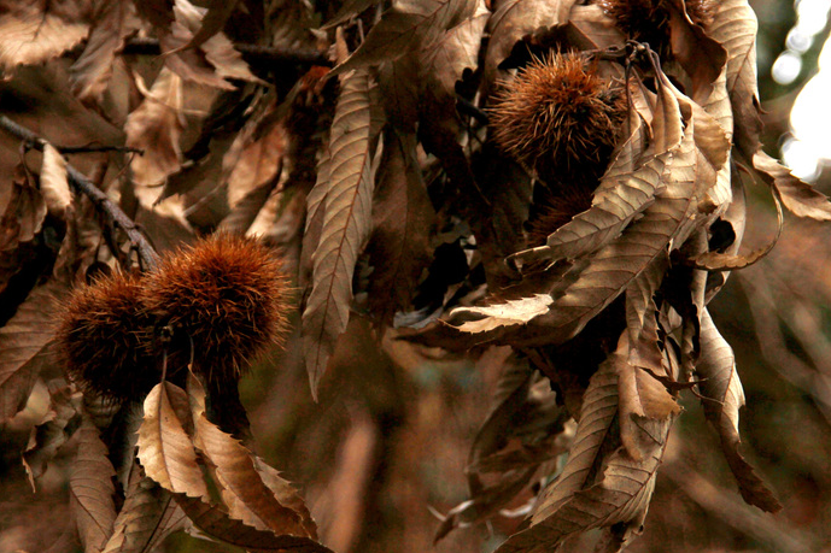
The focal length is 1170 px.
The estimated width of the spiky chestnut husk @ (218,300) is 6 cm.
The estimated length of the dried brown leaf @ (339,219) is 14 cm.
The dried brown leaf @ (339,219) lies at a distance from the spiky chestnut husk @ (218,300) of about 6 cm.
